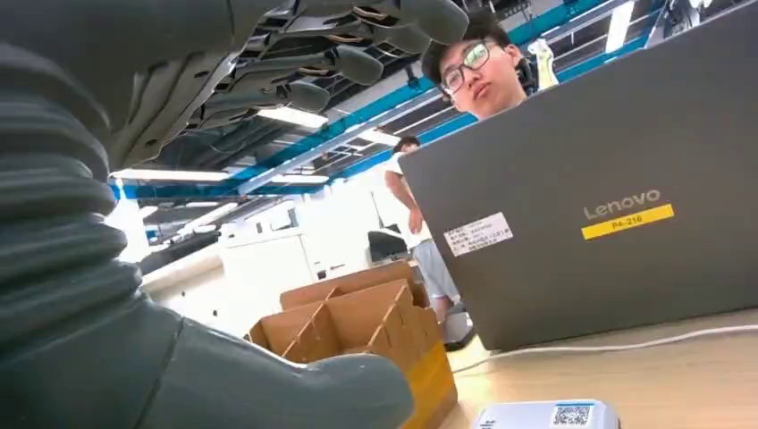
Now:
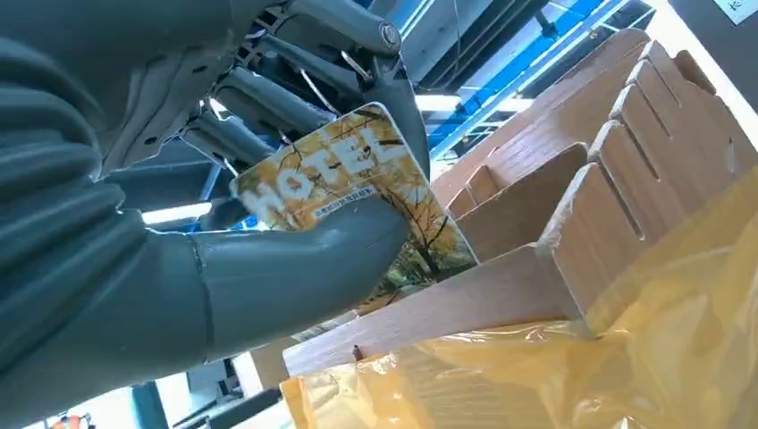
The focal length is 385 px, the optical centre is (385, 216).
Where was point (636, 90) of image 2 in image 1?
[381, 329]
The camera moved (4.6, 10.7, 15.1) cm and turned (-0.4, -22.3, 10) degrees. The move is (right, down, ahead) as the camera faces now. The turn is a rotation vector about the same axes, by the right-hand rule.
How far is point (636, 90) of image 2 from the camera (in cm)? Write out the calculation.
Match in image 1: (381, 329)
Lens distortion: small
Corrected for the turn = (381, 329) rotated by (0.4, 22.3, -10) degrees = (559, 321)
Parallax in y = 321 - 90 = 231 px
Pixels from centre = 321 - 216 = 105 px
Depth = (focal length * move down - pixels from centre * move ahead) / parallax = (385 * 10.7 - 105 * 15.1) / 231 = (4119.5 - 1585.5) / 231 = 2534 / 231 = 11.0 cm
